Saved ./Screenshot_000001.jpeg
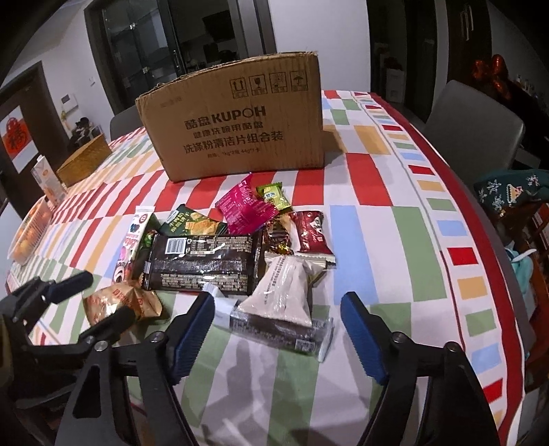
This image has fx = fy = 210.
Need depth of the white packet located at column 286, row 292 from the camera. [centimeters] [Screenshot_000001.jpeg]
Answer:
Approx. 13.6 centimeters
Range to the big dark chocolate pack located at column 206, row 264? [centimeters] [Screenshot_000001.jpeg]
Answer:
Approx. 17.6 centimeters
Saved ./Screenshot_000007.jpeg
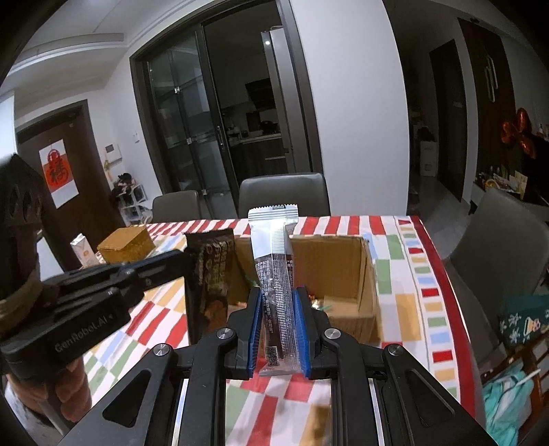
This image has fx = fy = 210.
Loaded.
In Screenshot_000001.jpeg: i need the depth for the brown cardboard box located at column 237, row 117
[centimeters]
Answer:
Approx. 21.3 centimeters
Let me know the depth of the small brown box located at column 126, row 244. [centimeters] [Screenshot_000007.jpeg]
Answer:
Approx. 61.1 centimeters
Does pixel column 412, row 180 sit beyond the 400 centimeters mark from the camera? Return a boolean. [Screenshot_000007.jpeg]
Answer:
False
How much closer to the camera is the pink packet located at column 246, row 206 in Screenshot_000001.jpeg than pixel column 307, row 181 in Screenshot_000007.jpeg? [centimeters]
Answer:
59.3 centimeters
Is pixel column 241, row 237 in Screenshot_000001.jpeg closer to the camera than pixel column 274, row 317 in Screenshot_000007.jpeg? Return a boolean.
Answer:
False
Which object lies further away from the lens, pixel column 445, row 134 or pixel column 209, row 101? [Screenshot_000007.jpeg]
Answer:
Pixel column 445, row 134
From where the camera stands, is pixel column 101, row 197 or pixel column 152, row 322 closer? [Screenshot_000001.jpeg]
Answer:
Pixel column 152, row 322
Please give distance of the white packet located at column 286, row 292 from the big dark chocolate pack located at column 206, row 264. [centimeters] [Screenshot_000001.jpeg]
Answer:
Approx. 7.9 centimeters
